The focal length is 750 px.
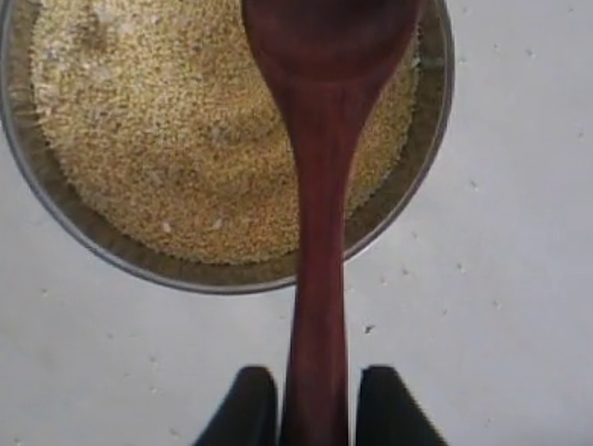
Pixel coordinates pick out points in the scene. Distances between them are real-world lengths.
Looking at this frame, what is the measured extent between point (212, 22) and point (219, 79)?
1.9 centimetres

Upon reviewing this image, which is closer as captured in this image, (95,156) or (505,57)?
(95,156)

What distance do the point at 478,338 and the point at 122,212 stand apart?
0.488 feet

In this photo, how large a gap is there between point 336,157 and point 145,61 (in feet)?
0.46

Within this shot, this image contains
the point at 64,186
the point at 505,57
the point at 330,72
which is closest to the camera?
the point at 330,72

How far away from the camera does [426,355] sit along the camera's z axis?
30.0 centimetres

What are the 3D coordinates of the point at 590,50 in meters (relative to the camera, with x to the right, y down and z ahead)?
(0.116, -0.068, 0.293)

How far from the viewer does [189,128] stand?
24.9 centimetres

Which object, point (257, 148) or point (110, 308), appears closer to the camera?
point (257, 148)

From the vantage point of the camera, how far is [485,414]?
302 mm

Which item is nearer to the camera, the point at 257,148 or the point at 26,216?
the point at 257,148

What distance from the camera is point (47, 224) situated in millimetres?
296

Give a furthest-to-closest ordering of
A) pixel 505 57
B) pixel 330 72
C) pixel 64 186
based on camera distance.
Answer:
1. pixel 505 57
2. pixel 64 186
3. pixel 330 72

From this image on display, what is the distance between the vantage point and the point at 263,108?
0.829 feet

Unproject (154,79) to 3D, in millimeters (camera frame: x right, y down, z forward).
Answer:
(-46, -46, 245)

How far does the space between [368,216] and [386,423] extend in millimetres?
150

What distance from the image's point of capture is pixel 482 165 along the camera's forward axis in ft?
0.97

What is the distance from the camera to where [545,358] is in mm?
300

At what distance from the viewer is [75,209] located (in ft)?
0.78

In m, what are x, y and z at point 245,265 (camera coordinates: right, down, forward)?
(-0.017, 0.014, 0.249)

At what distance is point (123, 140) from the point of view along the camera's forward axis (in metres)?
0.25

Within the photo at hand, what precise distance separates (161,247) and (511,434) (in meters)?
0.16

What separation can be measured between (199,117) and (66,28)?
5.0 cm
